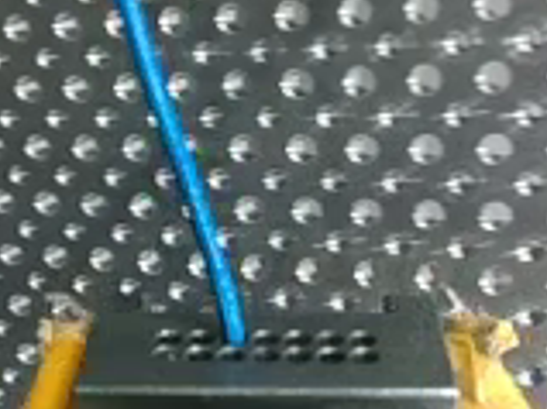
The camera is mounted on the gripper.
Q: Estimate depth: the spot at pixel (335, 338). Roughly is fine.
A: ~118 mm.
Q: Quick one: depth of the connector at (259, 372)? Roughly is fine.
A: ~111 mm.
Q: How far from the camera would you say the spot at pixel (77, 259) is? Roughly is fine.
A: ~374 mm.
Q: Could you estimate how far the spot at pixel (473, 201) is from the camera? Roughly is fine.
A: ~309 mm.
